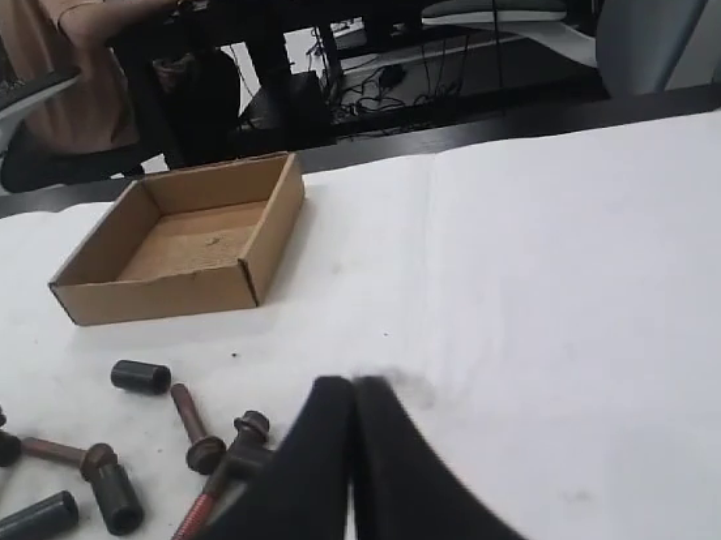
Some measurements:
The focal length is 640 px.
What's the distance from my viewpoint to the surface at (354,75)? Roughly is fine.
From where the picture was taken, the surface at (354,75) is about 110 inches away.

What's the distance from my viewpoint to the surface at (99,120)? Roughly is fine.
From where the picture was taken, the surface at (99,120) is about 63 inches away.

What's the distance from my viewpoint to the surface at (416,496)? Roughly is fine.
From where the picture was taken, the surface at (416,496) is about 3 inches away.

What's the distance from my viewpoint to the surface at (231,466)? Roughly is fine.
From where the picture was taken, the surface at (231,466) is about 13 inches away.

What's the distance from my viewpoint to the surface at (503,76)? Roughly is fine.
From where the picture was taken, the surface at (503,76) is about 95 inches away.

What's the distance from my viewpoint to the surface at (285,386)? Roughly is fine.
From where the picture was taken, the surface at (285,386) is about 15 inches away.

